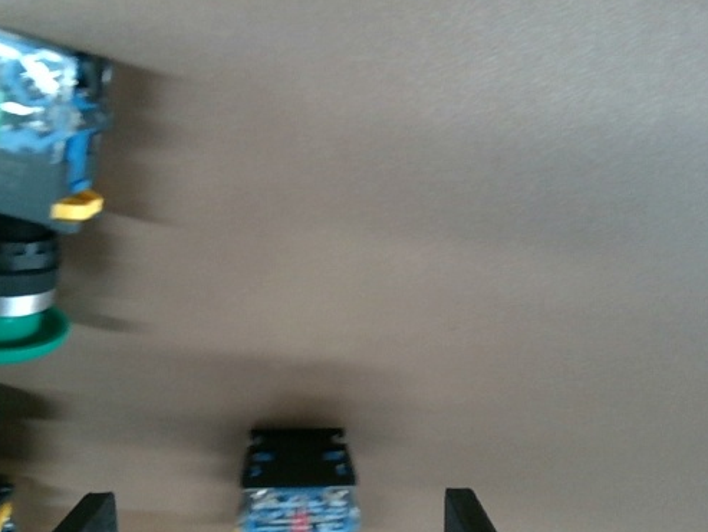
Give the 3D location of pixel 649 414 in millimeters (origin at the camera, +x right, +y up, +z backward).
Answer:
(105, -53, -200)

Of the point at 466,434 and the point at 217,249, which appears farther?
the point at 466,434

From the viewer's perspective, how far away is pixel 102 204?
15.3 centimetres

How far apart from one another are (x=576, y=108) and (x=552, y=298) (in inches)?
2.26

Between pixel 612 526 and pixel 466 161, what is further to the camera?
pixel 612 526

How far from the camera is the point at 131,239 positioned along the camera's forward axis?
0.16 meters

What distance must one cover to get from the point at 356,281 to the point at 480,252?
3.8cm

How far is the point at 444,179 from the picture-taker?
0.16 meters

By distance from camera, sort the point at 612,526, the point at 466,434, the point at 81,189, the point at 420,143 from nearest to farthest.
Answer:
the point at 81,189
the point at 420,143
the point at 466,434
the point at 612,526

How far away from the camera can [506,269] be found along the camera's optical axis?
17.5 cm

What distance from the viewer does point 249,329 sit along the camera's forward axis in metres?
0.17

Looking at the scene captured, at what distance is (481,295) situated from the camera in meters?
0.18

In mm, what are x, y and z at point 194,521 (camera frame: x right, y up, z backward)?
(-58, -92, -194)

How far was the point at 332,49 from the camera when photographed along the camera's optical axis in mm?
147

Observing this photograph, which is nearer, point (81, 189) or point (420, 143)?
point (81, 189)

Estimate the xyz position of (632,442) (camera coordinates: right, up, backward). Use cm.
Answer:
(10.1, -6.4, -20.4)

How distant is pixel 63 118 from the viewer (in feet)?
0.40

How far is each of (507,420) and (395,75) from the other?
0.12 m

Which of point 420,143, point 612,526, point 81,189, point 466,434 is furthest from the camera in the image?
point 612,526

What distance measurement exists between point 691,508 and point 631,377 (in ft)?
0.23

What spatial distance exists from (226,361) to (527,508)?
128mm

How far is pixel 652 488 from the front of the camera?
0.699 feet

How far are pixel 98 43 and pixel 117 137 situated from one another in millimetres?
23
